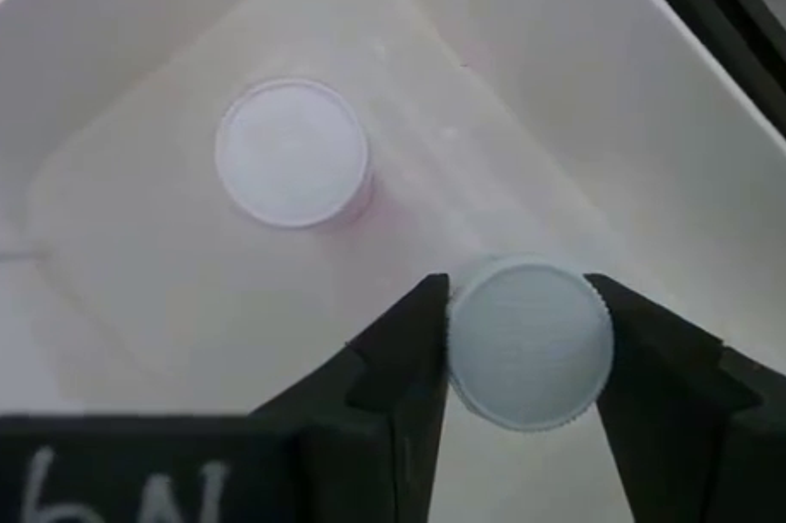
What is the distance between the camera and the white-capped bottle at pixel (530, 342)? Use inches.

3.3 in.

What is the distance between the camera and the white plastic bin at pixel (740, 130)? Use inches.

3.7 in.

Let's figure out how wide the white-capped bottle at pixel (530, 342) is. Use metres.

0.026 m.

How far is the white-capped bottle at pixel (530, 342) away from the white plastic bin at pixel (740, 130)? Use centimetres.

5.1 cm.

